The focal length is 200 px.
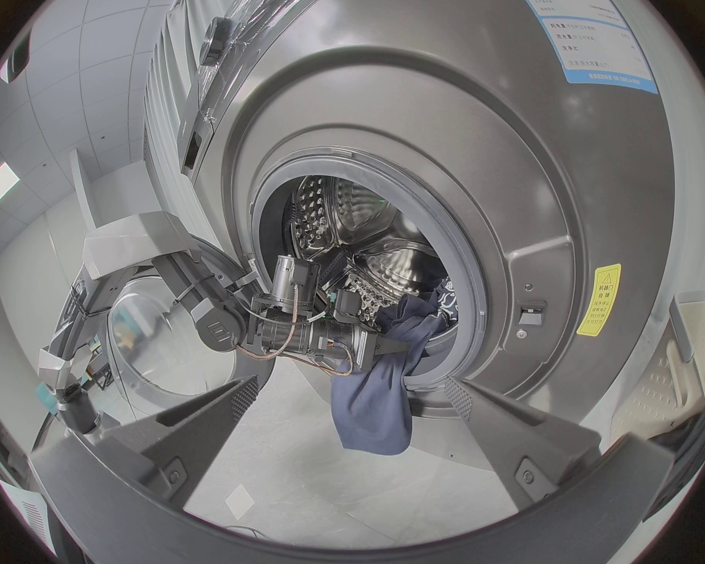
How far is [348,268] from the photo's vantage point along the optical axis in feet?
2.022

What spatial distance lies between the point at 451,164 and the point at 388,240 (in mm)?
406

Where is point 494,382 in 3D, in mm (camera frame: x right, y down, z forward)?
(147, 104, 171)

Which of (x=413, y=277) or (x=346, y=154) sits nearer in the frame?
(x=346, y=154)

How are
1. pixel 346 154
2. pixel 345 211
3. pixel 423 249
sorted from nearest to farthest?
pixel 346 154, pixel 423 249, pixel 345 211

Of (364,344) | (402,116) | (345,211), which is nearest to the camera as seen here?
(402,116)

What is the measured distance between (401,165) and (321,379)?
49.3cm

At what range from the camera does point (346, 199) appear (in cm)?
52.9

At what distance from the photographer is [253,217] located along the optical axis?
0.250 meters

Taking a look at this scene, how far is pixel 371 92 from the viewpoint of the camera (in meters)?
0.099

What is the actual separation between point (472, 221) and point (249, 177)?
0.251 m

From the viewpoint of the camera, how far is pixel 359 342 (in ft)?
0.777

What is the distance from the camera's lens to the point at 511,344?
0.459 ft

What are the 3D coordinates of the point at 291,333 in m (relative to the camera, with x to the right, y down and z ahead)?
(-0.069, 0.059, 0.220)

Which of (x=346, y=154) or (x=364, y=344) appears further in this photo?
(x=364, y=344)

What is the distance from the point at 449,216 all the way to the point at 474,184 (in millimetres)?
25

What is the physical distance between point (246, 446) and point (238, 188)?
2.616ft

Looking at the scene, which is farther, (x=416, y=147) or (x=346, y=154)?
(x=346, y=154)

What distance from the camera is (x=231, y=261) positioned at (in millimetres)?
334

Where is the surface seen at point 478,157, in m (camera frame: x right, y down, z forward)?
(0.072, -0.070, 0.092)

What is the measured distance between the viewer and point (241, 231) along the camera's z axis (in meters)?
0.310

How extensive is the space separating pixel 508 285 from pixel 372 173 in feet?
0.407

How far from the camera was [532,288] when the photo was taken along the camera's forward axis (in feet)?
0.361
